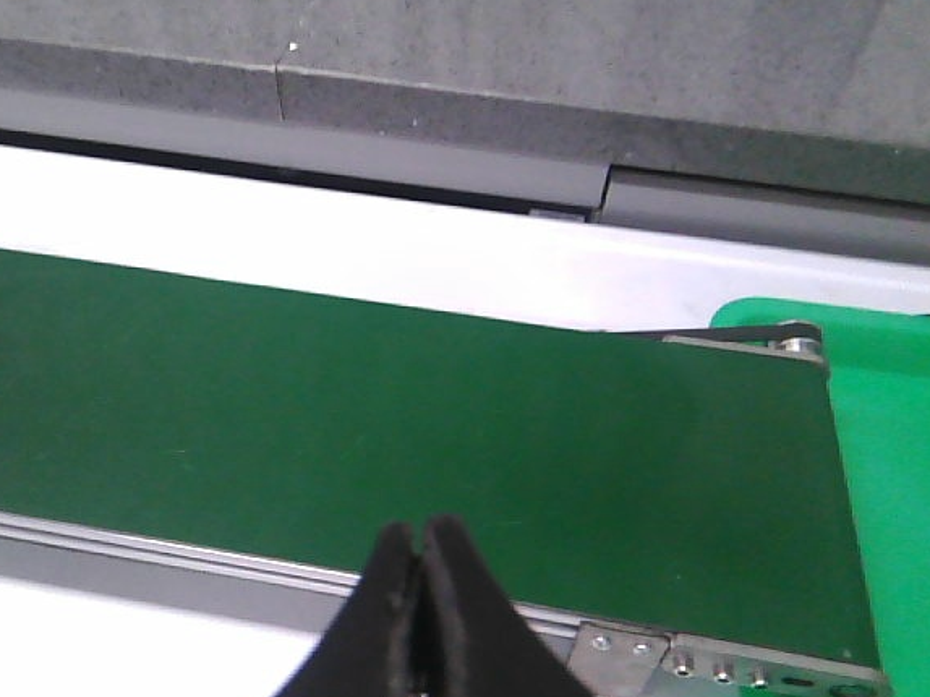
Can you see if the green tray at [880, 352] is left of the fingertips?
No
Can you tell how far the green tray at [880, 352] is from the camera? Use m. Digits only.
0.464
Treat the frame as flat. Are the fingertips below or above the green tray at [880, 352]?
Below
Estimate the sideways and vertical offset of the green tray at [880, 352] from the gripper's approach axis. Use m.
right by 0.264, then down by 0.085
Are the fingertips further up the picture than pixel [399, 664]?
Yes
